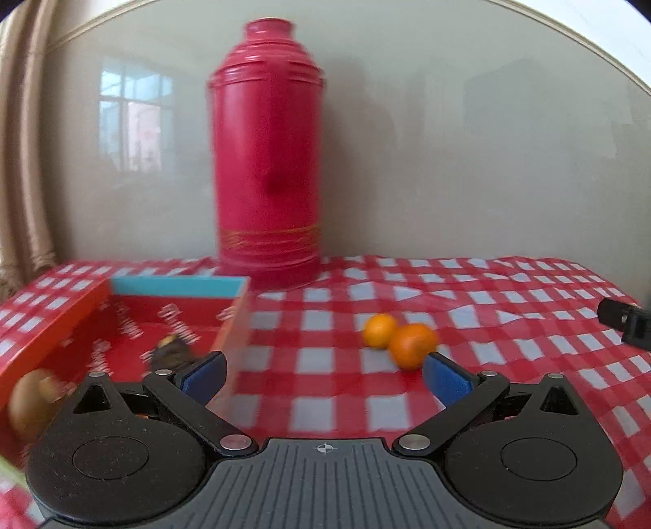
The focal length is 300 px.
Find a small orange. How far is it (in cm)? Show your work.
Position in the image: (412, 342)
Edge pixels: (395, 363), (428, 327)
Size in pixels = √((428 − 395)² + (363 − 327)²) = 49 px
True size ≈ 4.0 cm
Distance = focal length × true size ÷ size in pixels = 300 × 4.0 ÷ 49 = 24.5 cm
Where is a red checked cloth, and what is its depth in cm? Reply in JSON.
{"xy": [521, 318], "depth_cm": 29.7}
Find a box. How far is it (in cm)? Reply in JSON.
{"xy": [109, 329], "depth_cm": 26.4}
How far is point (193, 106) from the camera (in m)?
0.42
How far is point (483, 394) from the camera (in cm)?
7.7
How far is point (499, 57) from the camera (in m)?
0.37
